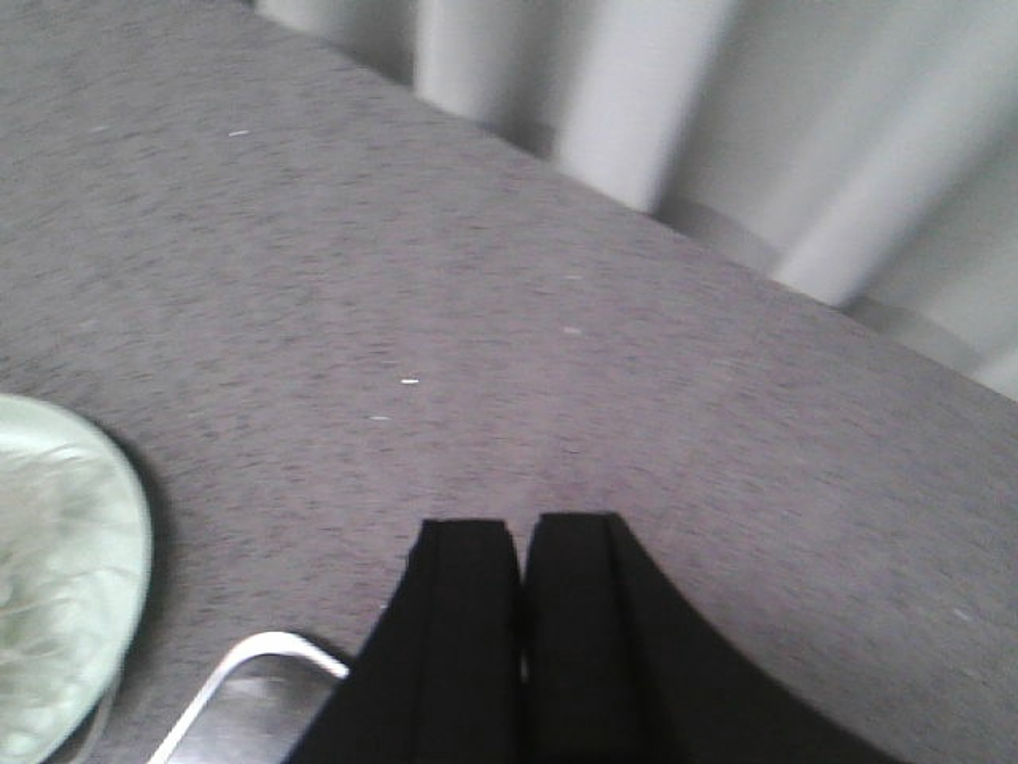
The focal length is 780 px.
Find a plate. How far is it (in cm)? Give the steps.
Position in the image: (75, 526)
Edge pixels: (75, 416), (75, 728)
Apparent size = 728 − 416 = 312 px
True size ≈ 13.5 cm
Distance = focal length × true size ÷ apparent size = 780 × 13.5 ÷ 312 = 33.8 cm
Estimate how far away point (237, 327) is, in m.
0.425
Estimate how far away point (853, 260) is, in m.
0.447
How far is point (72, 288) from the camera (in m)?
0.425
